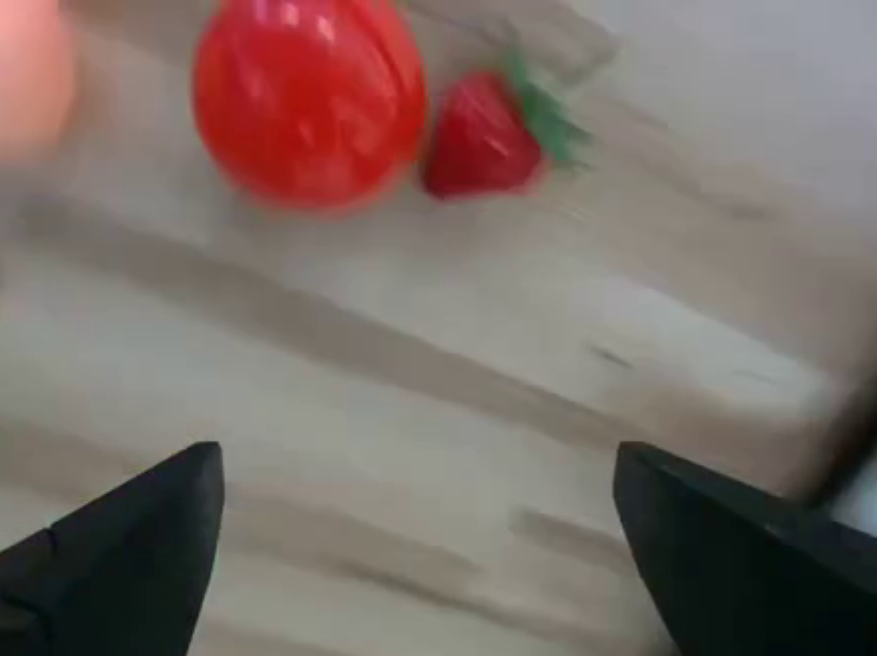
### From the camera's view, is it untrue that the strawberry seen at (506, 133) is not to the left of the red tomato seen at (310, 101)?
no

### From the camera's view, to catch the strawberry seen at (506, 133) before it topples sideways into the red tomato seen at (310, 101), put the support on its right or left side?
left

